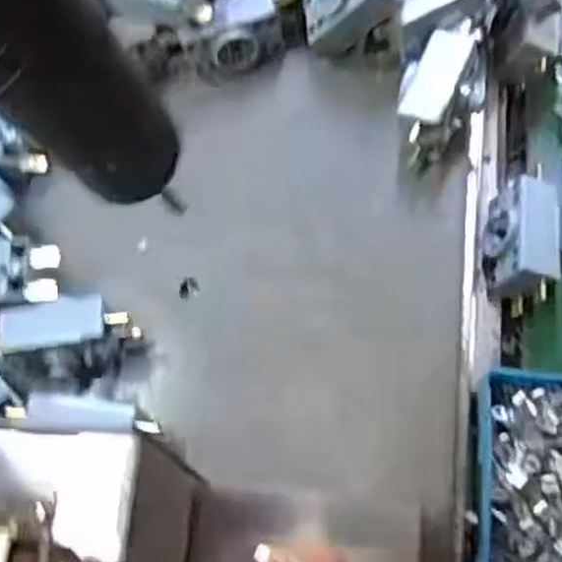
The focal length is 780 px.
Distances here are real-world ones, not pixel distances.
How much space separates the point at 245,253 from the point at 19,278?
0.101 metres

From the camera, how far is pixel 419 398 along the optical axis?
1.041 feet

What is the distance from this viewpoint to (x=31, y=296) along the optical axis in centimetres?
34.8

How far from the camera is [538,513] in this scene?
30.2 centimetres

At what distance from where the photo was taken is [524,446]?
305 millimetres

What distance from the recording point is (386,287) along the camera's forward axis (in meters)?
0.337

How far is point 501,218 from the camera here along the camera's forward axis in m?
0.354

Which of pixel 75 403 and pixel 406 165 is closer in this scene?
pixel 75 403

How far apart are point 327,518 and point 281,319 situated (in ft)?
0.304

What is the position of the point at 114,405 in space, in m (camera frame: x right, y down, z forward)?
(-0.065, 0.050, 0.303)

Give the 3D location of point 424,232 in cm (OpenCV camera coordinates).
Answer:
(6.3, -2.0, 34.7)

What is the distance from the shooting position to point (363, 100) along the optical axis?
0.376 meters

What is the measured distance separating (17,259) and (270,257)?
0.112 metres

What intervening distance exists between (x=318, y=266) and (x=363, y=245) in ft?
0.074

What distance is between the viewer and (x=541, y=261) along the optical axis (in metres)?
0.335

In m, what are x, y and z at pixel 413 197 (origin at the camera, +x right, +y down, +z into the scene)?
(0.059, -0.036, 0.355)

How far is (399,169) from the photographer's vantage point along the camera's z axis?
359mm

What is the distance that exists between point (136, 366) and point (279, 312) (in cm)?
6.8

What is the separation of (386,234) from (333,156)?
48 mm
